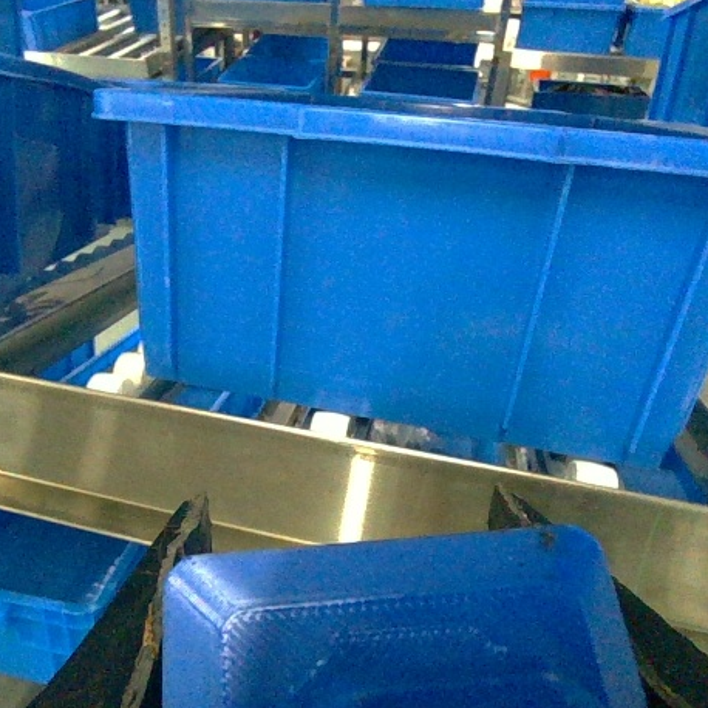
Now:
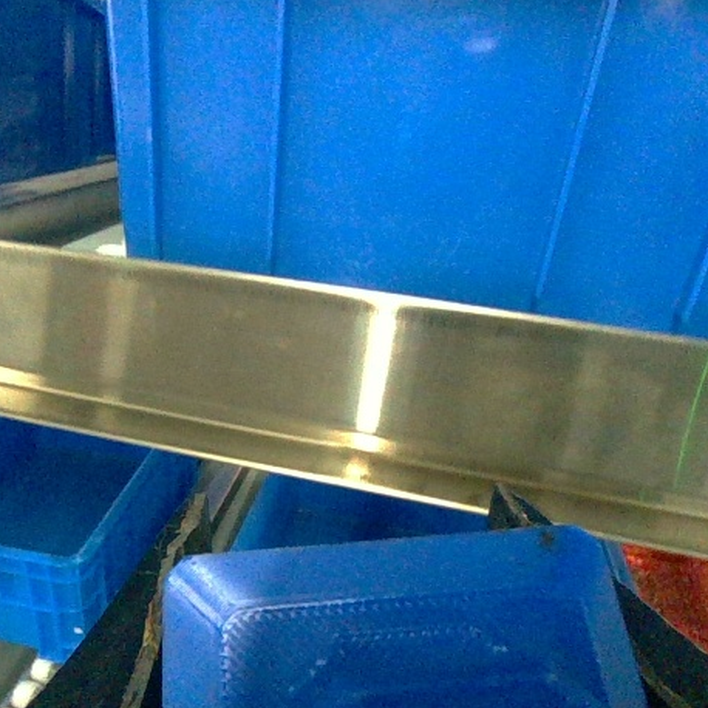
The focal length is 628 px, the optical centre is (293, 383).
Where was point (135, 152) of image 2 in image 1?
[154, 290]
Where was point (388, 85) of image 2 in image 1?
[376, 251]
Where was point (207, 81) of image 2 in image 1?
[219, 238]
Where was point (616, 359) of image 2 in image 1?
[567, 500]
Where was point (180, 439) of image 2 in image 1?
hidden
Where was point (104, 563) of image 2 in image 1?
hidden
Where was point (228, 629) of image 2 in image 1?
on the gripper
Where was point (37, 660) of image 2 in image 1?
hidden
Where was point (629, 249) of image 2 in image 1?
[584, 388]
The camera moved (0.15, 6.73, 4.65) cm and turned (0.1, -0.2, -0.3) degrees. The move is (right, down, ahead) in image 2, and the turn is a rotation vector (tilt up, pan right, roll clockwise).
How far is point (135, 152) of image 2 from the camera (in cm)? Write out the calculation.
In image 1: (154, 290)
Lens distortion: small
With the camera's turn undone = (154, 290) rotated by (-0.1, 0.2, 0.3) degrees = (157, 290)
Disparity in y = 290 − 152 = 138 px
Pixels from centre = 290 − 383 = -93 px
Depth = (focal length × move down − pixels from centre × move ahead) / disparity = (628 × 6.73 − (-93) × 4.65) / 138 = (4226.44 − (-432.45)) / 138 = 4658.89 / 138 = 33.8 cm
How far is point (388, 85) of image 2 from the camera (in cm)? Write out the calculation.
In image 1: (376, 251)
Lens distortion: small
With the camera's turn undone = (376, 251) rotated by (-0.1, 0.2, 0.3) degrees = (379, 253)
Disparity in y = 253 − 85 = 168 px
Pixels from centre = 253 − 383 = -130 px
Depth = (focal length × move down − pixels from centre × move ahead) / disparity = (628 × 6.73 − (-130) × 4.65) / 168 = (4226.44 − (-604.5)) / 168 = 4830.94 / 168 = 28.8 cm
